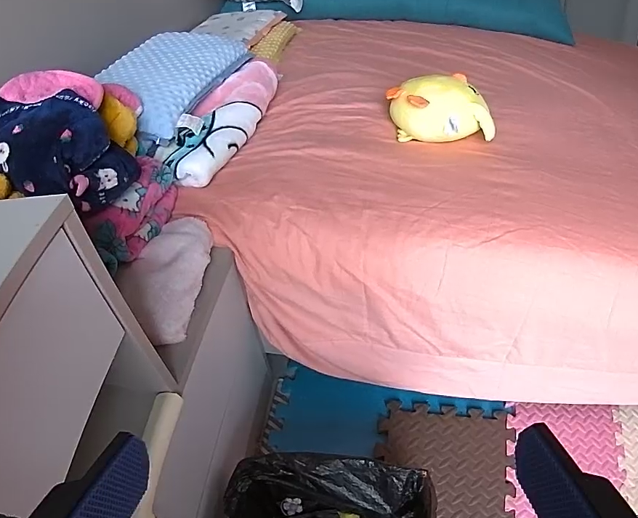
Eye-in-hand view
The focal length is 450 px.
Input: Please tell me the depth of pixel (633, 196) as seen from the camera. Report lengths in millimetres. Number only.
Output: 719
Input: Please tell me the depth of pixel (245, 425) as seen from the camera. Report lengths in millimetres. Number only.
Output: 841
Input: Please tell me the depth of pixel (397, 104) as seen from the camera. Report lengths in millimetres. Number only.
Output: 862
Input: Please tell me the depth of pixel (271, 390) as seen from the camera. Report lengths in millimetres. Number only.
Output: 1011
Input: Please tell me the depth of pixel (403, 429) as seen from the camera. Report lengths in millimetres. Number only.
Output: 911
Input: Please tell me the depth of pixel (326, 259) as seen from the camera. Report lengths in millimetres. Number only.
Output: 731
